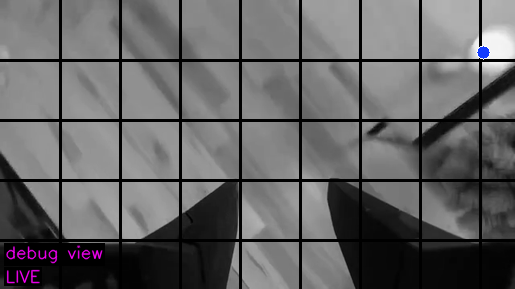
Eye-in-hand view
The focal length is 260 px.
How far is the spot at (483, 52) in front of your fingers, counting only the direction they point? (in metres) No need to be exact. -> 0.28
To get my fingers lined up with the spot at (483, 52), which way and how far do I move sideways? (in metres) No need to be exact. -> 0.29 right
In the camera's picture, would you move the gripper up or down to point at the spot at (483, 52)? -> up
